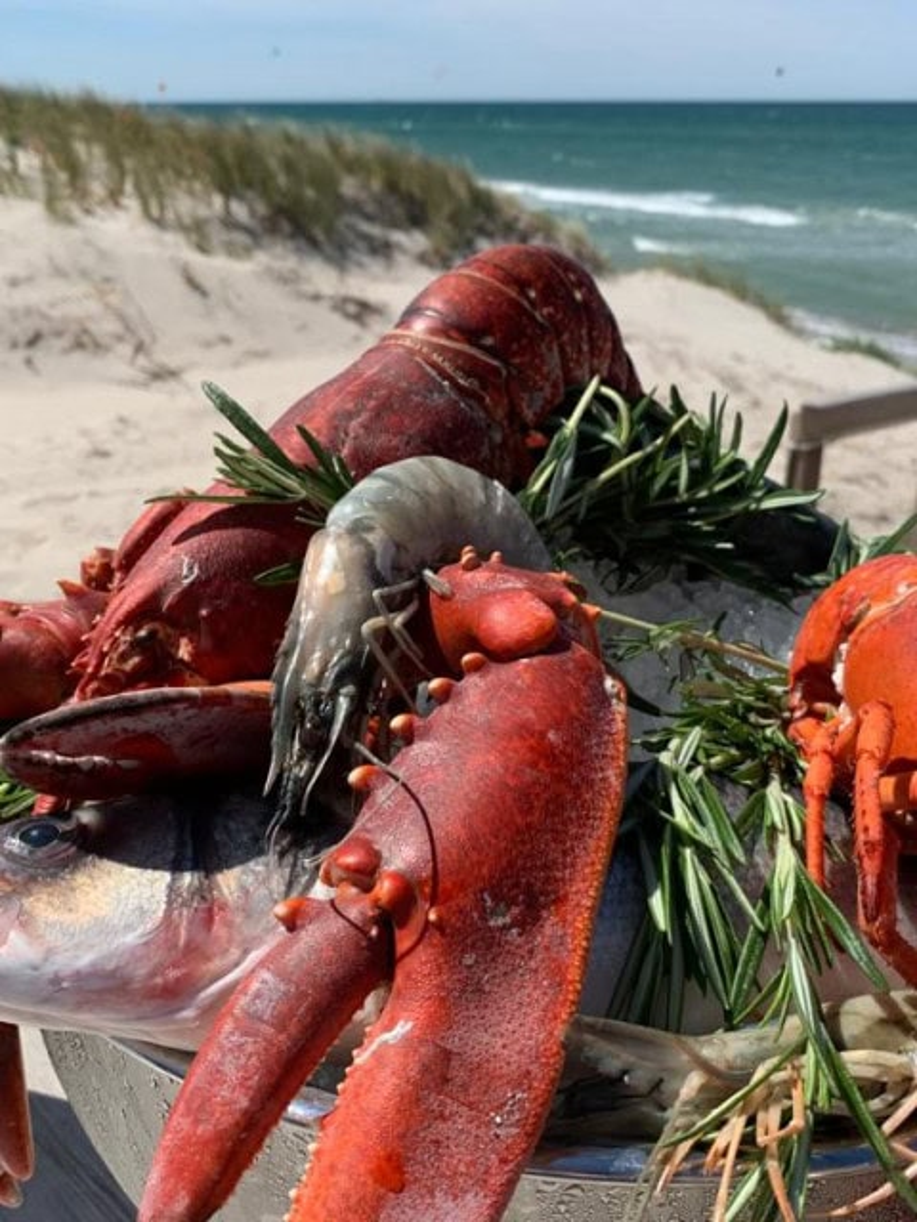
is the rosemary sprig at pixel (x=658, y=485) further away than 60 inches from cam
no
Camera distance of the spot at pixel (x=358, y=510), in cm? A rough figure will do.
65 centimeters, roughly.
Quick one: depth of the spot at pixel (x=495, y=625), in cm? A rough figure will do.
It's about 63 centimeters away.
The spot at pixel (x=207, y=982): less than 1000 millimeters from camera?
yes
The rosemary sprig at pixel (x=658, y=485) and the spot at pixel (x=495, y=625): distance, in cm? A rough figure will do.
It's about 10 centimeters.
